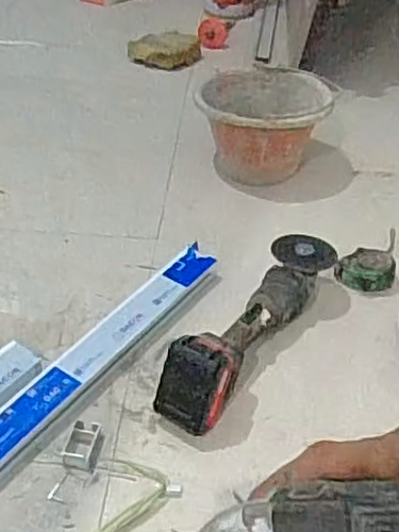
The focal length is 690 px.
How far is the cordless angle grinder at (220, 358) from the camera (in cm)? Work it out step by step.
Endpoints: (309, 235), (167, 419)
Real size ≈ 34.0 cm
Size in pixels = sqrt((309 - 167)^2 + (419 - 235)^2) = 232 px
Depth = focal length * real size / size in pixels = 690 * 34.0 / 232 = 101.1 cm
